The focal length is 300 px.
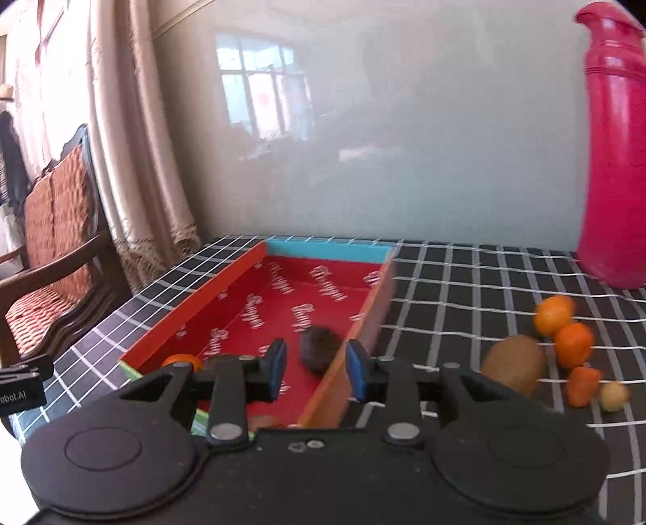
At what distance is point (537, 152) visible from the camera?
32.2 centimetres

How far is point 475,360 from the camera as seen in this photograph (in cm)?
22.7

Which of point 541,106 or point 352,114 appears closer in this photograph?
point 541,106

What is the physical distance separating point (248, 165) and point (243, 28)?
285 millimetres

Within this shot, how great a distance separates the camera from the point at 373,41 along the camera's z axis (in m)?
0.35

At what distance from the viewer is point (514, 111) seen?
311mm

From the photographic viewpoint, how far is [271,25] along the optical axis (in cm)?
39.3

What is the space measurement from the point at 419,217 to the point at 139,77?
24.95 inches

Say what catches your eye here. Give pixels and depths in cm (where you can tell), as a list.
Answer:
- black checked tablecloth [464, 291]: 31.7 cm
- brown kiwi [513, 364]: 16.6 cm
- pale little round fruit [614, 397]
- red box [226, 283]: 32.1 cm
- tall pink bottle [614, 162]
- small orange chunk [582, 384]

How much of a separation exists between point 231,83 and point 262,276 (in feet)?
1.29

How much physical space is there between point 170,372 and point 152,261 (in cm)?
63.0

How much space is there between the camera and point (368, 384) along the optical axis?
0.295 ft

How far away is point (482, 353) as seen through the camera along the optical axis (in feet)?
0.76

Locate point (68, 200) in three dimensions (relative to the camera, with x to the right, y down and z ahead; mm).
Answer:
(-782, -233, 689)

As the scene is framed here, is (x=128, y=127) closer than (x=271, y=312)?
No

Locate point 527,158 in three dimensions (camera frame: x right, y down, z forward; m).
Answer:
(0.306, -0.167, 0.333)

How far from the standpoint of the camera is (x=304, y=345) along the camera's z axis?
235mm

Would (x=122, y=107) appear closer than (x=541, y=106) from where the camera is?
No
